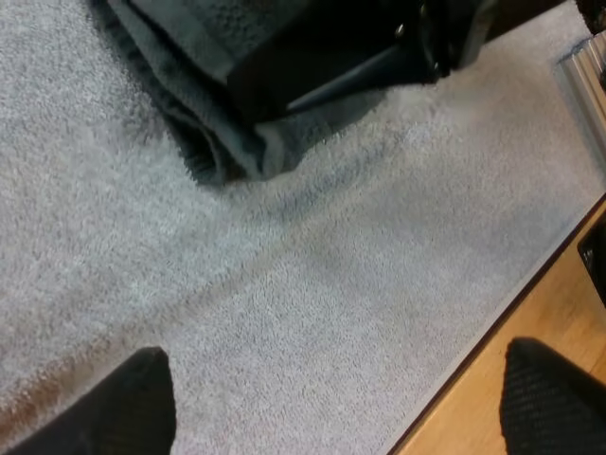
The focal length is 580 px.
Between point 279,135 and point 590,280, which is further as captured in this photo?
point 590,280

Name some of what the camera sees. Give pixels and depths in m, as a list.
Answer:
- folded towel (204, 67): 0.285 m
- mat (283, 313): 0.318 m

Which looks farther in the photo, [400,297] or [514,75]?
[514,75]

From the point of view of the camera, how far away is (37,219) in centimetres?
25.6

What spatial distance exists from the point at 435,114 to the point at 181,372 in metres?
0.26

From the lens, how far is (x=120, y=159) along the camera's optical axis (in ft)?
0.92

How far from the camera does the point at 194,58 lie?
0.28 m

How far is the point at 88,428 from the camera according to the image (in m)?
0.07

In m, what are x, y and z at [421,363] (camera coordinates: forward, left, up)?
(0.368, -0.068, -0.080)

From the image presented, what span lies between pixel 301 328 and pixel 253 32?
0.16 metres

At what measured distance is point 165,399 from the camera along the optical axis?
9.6cm

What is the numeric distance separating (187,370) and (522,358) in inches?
8.49

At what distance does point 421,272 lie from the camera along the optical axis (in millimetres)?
382

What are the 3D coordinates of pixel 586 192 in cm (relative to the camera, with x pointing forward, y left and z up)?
(51.2, -24.0, 4.0)

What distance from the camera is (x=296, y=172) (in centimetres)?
33.9

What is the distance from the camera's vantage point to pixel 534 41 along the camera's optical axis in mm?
506

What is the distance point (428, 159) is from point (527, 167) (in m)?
0.11

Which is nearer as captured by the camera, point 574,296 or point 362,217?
point 362,217
